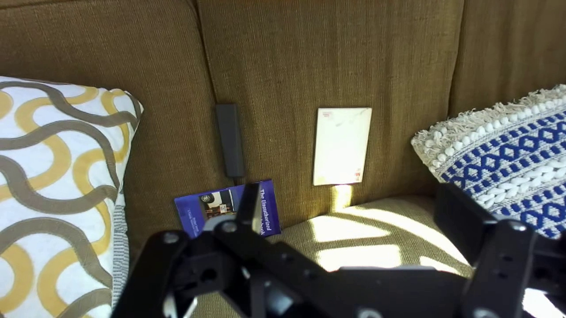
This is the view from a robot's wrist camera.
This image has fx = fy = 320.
What depth does the camera see the remote near [230, 140] at, in centimeters? A rough figure will do.
70 centimeters
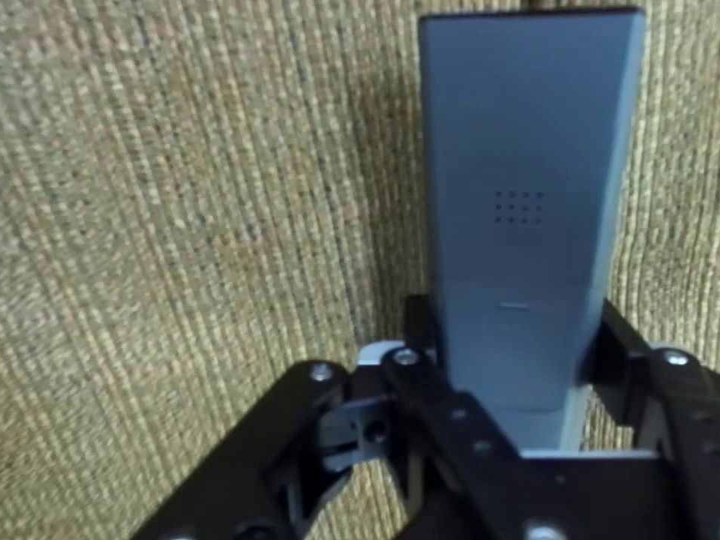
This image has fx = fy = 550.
What depth does the camera see the remote near [514, 202] at, in centimeters? A rough figure will do.
12 centimeters
